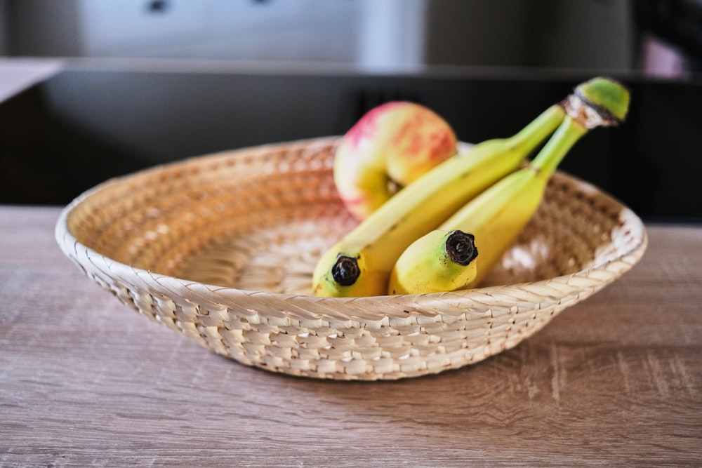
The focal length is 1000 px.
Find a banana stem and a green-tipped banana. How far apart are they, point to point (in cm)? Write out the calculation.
Banana stem: pixel (557, 146), depth: about 53.1 cm
Green-tipped banana: pixel (422, 211), depth: about 52.0 cm
Offset across the image: about 8.0 cm
Depth offset = 53.1 - 52.0 = 1.1 cm
Distance = sqrt(offset across the image^2 + depth offset^2) = sqrt(8.0^2 + 1.1^2) = 8.1 cm
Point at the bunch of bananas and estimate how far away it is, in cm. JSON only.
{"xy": [464, 206], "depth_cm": 53.7}
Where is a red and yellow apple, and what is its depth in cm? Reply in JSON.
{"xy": [388, 153], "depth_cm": 57.2}
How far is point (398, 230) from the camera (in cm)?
50.4
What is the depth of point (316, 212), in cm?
65.9
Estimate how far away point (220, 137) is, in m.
0.808
